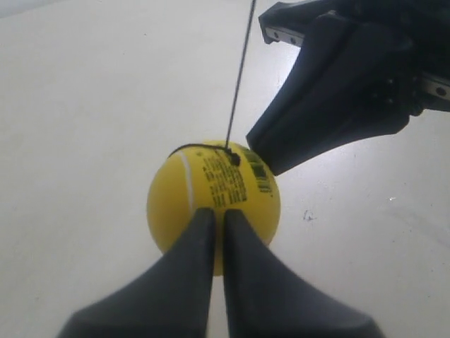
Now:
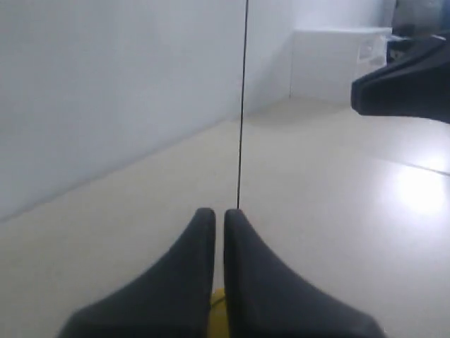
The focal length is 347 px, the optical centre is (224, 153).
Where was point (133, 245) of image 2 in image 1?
[31, 122]
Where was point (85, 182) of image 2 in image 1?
out of view
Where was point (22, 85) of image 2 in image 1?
out of view
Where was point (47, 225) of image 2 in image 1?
out of view
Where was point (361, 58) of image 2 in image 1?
out of view
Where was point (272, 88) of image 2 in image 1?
out of view
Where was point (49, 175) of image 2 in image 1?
out of view
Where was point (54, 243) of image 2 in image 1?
out of view
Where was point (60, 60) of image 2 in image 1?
out of view
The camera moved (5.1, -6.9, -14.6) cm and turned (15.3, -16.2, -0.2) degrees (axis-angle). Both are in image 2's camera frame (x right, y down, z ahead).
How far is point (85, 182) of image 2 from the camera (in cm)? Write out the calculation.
Same point in image 1: out of view, so can't triangulate
Depth ≈ 69.1 cm
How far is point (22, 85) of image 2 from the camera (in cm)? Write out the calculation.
Same point in image 1: out of view, so can't triangulate
Depth ≈ 53.2 cm
